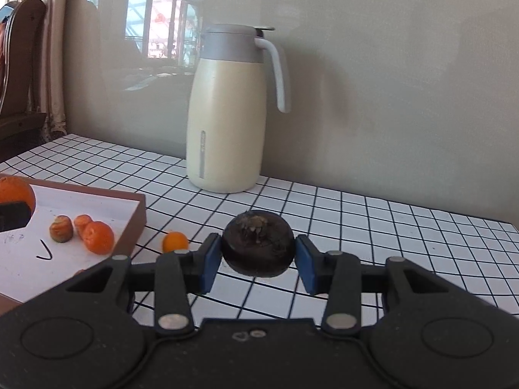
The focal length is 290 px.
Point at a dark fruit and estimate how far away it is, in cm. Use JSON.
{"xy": [257, 243], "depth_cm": 13.5}
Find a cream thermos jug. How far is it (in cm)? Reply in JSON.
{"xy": [226, 124], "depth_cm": 43.3}
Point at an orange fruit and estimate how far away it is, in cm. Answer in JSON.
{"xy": [98, 236], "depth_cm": 28.5}
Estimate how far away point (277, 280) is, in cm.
30.6
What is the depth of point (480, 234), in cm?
41.2
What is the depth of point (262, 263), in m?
0.132
